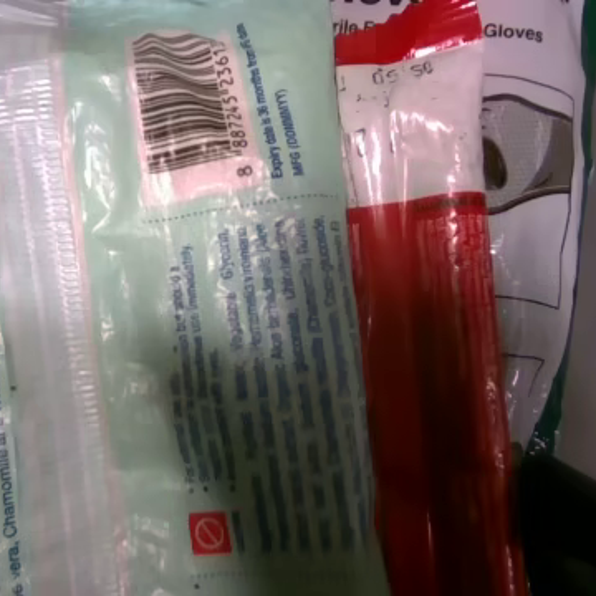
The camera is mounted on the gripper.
**my fingertips and the package seen at (411, 58): how far apart (inches)?**
3.0 inches.

